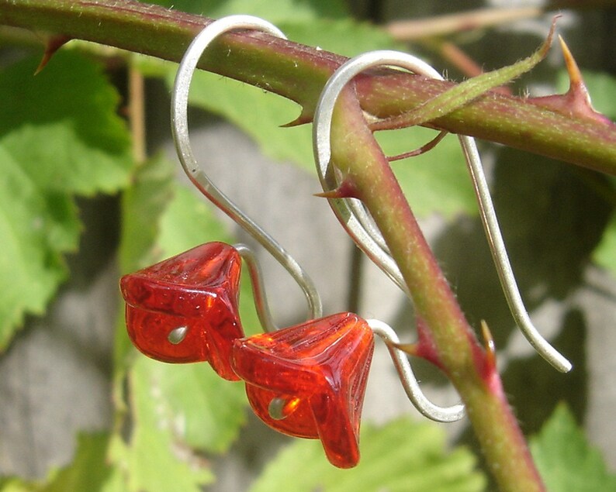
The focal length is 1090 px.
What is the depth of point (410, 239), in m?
0.065
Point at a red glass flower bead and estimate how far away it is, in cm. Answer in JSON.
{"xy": [311, 380], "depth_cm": 6.7}
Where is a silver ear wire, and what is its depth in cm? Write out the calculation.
Location: (361, 218)
Edges: (327, 83), (562, 371)
Apparent span = sqrt((562 - 327)^2 + (371 - 83)^2) = 372 px
Physical span: about 2.5 cm
Distance from the camera = focal length * physical span / apparent span = 1090 * 2.5 / 372 = 7.3 cm
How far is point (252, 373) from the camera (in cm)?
6.7
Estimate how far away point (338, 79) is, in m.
0.066
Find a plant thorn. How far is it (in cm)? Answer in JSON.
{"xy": [572, 94], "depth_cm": 6.7}
